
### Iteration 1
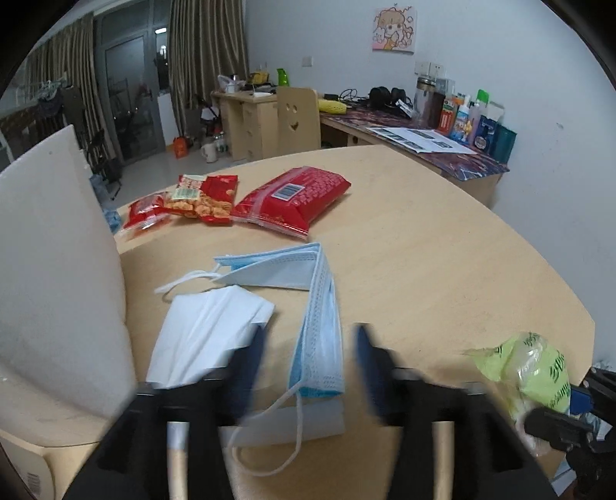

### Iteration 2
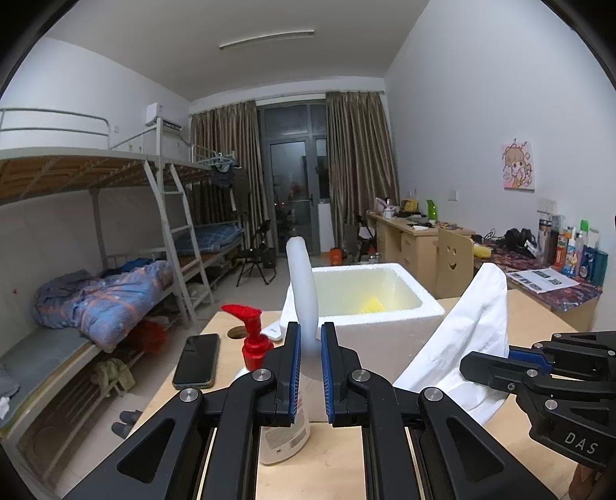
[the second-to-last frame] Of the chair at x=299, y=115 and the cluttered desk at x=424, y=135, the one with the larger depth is the chair.
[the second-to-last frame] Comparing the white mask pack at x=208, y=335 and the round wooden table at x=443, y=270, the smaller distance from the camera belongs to the white mask pack.
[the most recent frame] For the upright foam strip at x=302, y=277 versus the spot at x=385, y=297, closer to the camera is the upright foam strip at x=302, y=277.
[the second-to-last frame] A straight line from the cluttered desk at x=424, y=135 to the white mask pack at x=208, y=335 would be 804 millimetres long.
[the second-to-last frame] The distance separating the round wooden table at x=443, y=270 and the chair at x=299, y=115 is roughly 781 millimetres.
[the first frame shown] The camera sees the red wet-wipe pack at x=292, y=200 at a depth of 220 millimetres.
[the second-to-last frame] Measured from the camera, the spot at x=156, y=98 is 2084 millimetres away.
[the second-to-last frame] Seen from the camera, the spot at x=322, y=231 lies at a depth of 245 millimetres.
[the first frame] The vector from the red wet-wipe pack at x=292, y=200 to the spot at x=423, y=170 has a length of 316 millimetres.
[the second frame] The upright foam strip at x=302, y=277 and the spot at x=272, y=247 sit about 3477 millimetres from each other.
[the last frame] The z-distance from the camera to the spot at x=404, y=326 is 220 millimetres.
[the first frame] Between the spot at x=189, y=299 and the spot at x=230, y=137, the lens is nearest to the spot at x=189, y=299.
